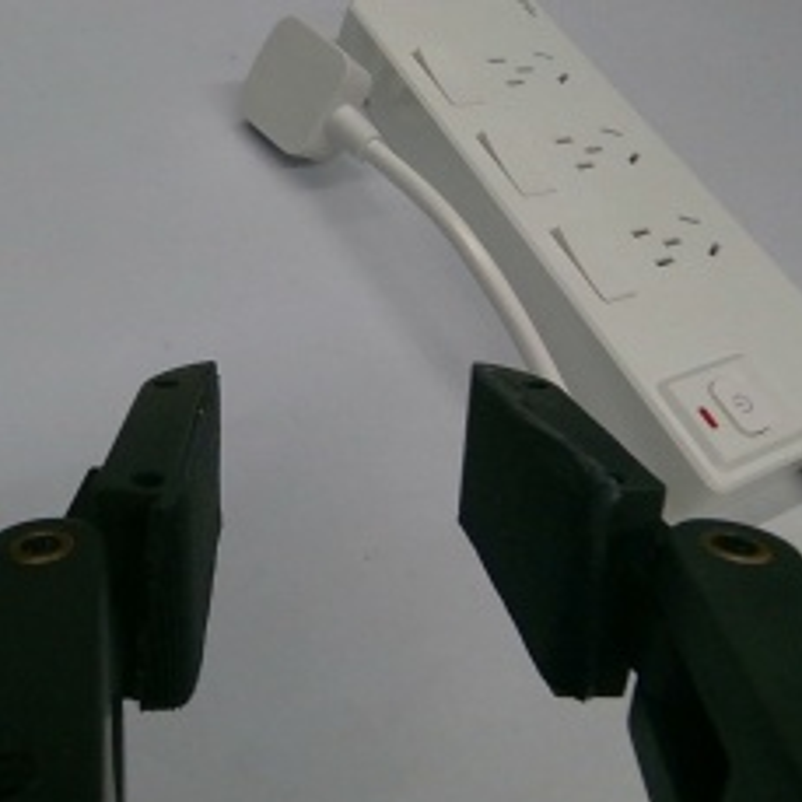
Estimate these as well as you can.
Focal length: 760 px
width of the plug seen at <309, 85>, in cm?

3.6 cm.

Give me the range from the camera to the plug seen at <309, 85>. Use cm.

24.6 cm.

